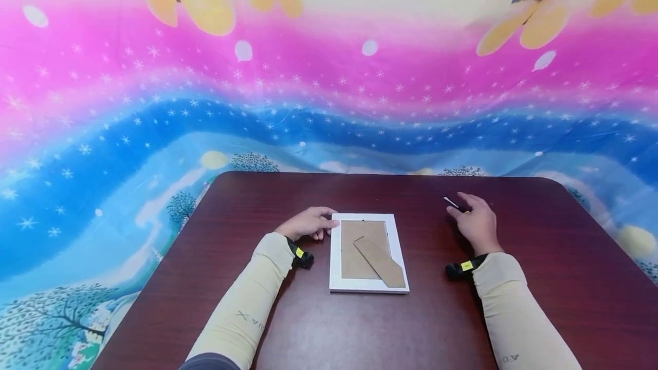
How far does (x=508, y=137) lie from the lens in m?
0.609

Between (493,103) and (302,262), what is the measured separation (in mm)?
560

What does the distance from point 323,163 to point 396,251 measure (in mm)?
337

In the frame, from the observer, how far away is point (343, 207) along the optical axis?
23.87 inches

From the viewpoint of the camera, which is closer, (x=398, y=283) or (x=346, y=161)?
(x=398, y=283)

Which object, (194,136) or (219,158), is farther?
(219,158)

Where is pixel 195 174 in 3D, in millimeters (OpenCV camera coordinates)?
(-358, -32, 668)

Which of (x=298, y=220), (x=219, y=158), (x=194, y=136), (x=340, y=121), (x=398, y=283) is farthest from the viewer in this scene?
(x=219, y=158)

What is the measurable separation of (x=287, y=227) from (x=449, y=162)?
0.498 metres

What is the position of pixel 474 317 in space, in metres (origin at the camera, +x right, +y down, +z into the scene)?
(0.265, 0.262, 0.428)

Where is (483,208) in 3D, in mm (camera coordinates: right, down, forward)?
(327, 55, 500)

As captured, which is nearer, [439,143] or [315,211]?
[315,211]

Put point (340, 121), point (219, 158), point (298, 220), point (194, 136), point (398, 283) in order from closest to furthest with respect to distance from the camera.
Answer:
point (398, 283)
point (298, 220)
point (340, 121)
point (194, 136)
point (219, 158)

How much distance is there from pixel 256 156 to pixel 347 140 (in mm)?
275

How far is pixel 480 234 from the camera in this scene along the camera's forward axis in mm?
472

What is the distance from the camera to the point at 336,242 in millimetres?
530

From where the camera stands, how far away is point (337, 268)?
484mm

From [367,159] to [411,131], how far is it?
163 mm

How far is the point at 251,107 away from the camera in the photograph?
1.781 ft

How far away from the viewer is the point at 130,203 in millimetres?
463

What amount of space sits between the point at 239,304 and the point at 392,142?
495mm

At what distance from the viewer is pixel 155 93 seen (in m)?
0.525

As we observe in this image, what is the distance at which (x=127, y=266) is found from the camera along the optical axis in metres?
0.429
